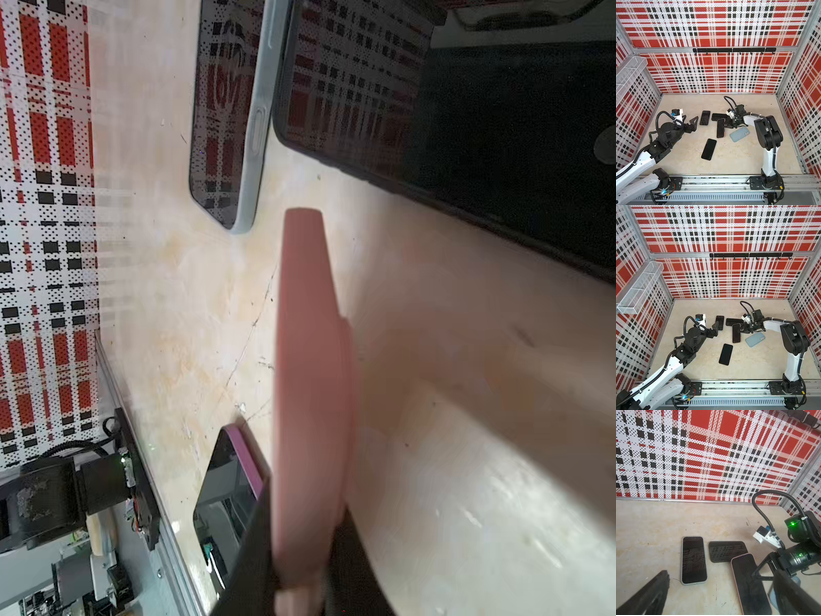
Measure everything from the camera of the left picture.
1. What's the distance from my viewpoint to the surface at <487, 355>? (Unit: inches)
Roughly 3.9 inches from the viewpoint.
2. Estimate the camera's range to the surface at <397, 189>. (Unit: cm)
The camera is 10.7 centimetres from the surface at <397, 189>.
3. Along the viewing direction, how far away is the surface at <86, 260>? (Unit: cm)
Roughly 62.5 centimetres.
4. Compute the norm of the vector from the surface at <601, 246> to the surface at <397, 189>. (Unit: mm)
Estimated: 52 millimetres.
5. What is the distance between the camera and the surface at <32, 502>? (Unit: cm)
About 38.8 centimetres from the camera.
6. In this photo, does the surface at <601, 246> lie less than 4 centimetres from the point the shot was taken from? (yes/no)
no
